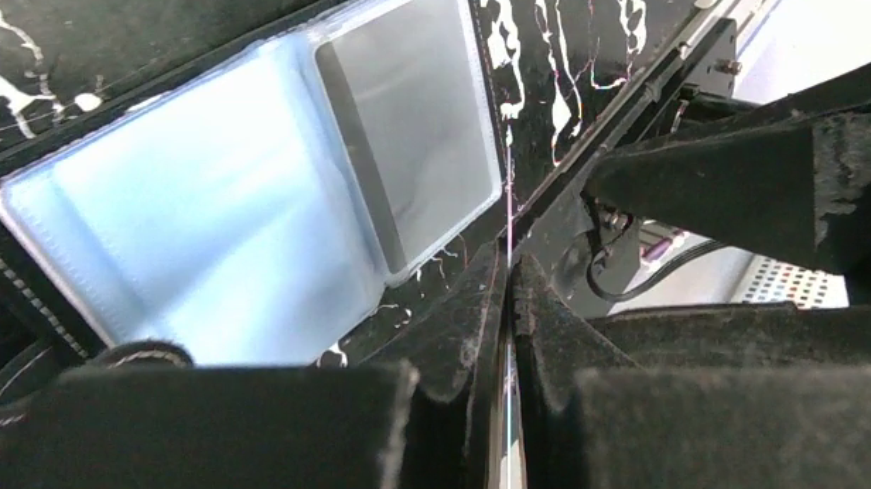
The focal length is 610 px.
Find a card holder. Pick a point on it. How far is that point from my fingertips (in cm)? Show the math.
Where the fingertips would meet: at (506, 261), depth ≈ 14.9 cm
Card holder: at (208, 221), depth ≈ 15.0 cm
Forward = object depth - fingertip depth = 15.0 - 14.9 = 0.1 cm
Right of the fingertips ≈ -7.4 cm
Down from the fingertips ≈ -1.0 cm
Straight-line distance = √(forward² + right² + down²) = √(0.1² + (-7.4)² + (-1.0)²) = 7.5 cm
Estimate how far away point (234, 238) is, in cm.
15.7
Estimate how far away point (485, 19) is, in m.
0.23
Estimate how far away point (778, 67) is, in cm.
58.8
